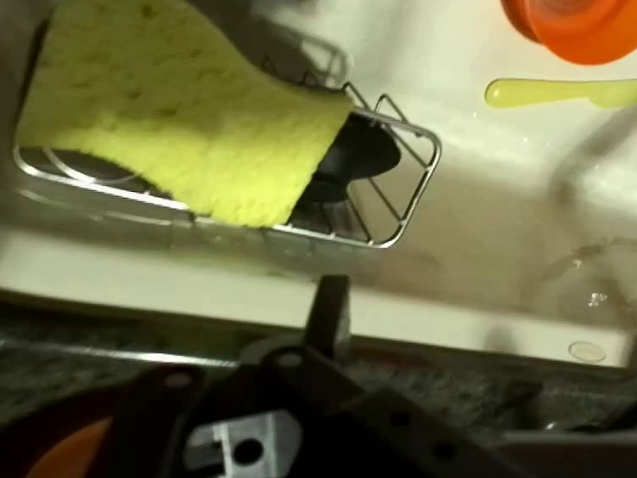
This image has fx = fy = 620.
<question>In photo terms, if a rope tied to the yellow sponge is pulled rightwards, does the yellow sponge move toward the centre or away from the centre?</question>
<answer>toward the centre</answer>
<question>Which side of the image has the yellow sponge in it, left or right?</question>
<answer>left</answer>
